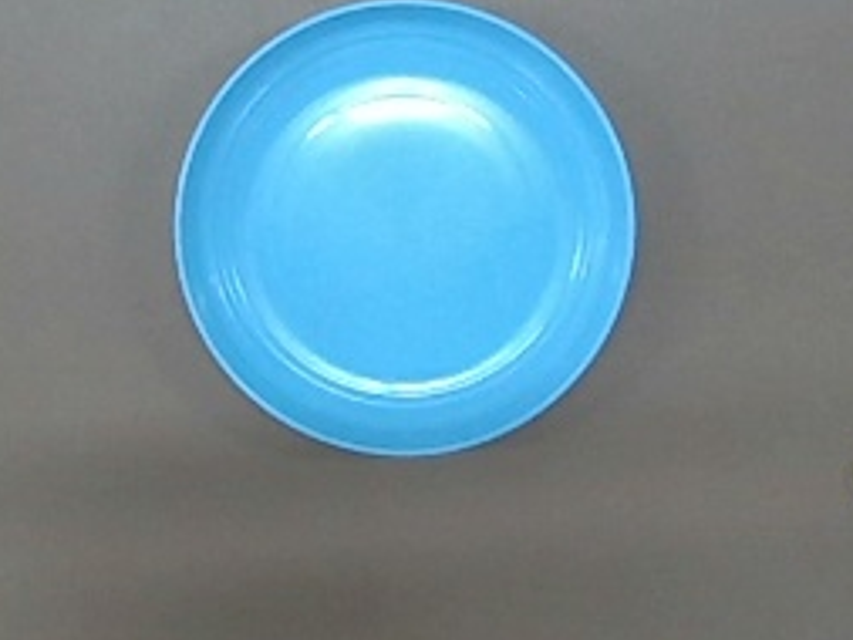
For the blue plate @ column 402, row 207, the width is 20 centimetres.
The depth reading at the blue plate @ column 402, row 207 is 58 centimetres.
